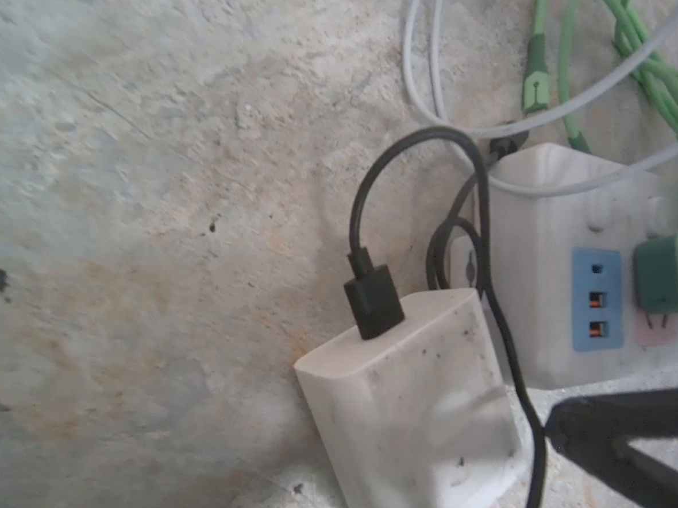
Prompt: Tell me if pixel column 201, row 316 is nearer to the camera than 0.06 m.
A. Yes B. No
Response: B. No

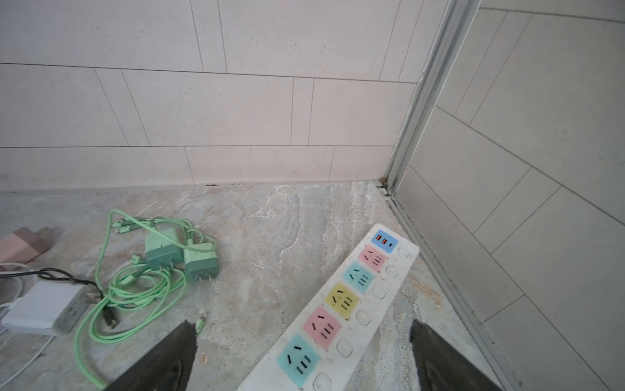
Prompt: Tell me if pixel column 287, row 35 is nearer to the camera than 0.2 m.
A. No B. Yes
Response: A. No

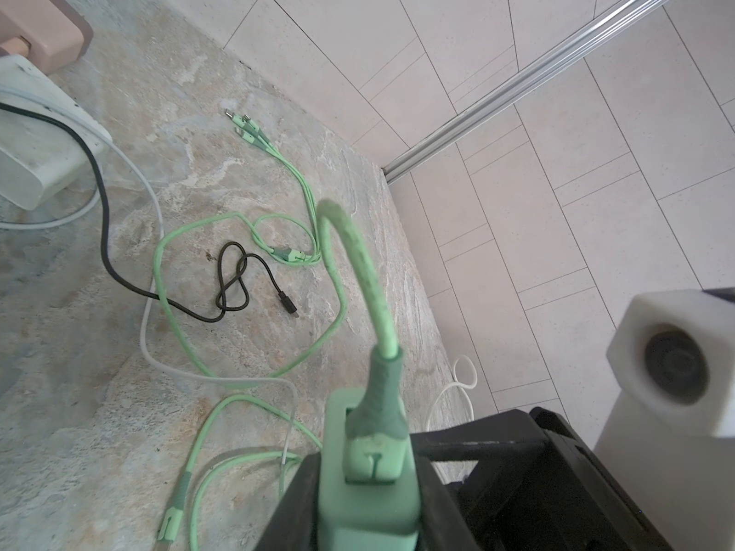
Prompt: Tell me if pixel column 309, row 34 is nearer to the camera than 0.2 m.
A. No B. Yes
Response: A. No

